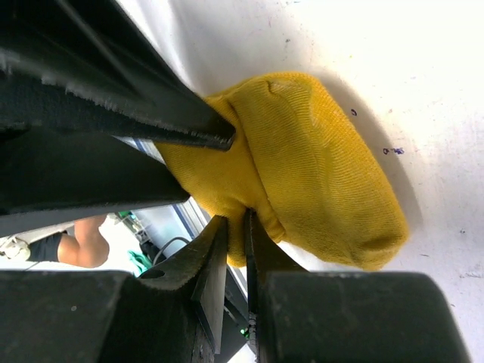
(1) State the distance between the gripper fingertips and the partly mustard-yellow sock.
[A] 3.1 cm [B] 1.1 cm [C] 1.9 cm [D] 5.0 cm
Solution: [D]
